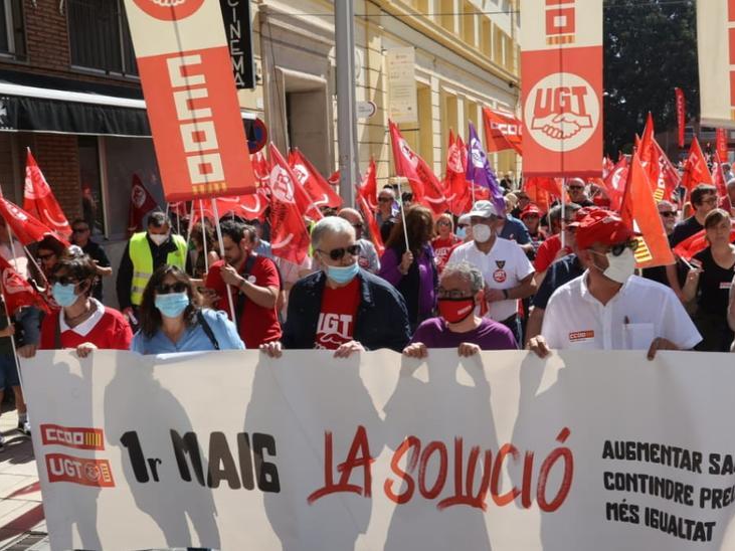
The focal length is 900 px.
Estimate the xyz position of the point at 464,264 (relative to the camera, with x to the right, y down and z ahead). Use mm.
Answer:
(452, -49, 4185)

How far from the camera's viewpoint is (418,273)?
637 centimetres

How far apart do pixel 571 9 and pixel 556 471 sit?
12.4 ft

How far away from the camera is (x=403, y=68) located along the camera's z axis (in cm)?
1789

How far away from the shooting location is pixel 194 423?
13.3 feet

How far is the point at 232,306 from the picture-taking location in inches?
209

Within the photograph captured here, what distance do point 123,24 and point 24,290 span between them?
20.2ft

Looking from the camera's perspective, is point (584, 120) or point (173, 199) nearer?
point (173, 199)

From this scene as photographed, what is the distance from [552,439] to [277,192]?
17.2ft

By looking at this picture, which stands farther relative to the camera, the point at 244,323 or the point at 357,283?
the point at 244,323

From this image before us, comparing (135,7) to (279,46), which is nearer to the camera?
(135,7)

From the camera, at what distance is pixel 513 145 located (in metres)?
12.5

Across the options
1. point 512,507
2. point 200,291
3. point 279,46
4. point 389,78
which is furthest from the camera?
point 389,78

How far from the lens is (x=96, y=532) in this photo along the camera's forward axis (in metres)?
4.19

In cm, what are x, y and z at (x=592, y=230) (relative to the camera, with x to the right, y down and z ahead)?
(98, -19, 387)

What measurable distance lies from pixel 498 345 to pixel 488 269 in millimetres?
2277

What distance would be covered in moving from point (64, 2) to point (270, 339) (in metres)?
6.53

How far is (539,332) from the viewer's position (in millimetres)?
4731

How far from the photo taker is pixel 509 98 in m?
39.1

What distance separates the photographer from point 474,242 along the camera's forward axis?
6570 mm

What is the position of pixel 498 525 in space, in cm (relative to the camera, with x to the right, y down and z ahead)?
(53, 101, 363)

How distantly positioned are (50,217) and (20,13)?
3383 millimetres

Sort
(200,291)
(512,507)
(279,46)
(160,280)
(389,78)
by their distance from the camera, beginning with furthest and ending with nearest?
(389,78)
(279,46)
(200,291)
(160,280)
(512,507)
